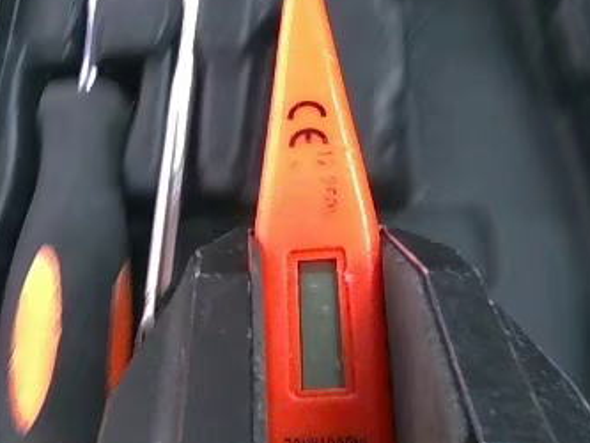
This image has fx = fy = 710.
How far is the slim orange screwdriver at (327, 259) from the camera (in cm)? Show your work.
True size ≈ 1.5 cm
Opposite edges: (259, 262), (380, 258)
Apparent size = sqrt((380 - 259)^2 + (262 - 258)^2) = 121 px
Depth = focal length * true size / apparent size = 710 * 1.5 / 121 = 8.8 cm
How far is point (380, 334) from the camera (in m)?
0.085
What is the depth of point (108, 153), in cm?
14.2
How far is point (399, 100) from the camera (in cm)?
13.6
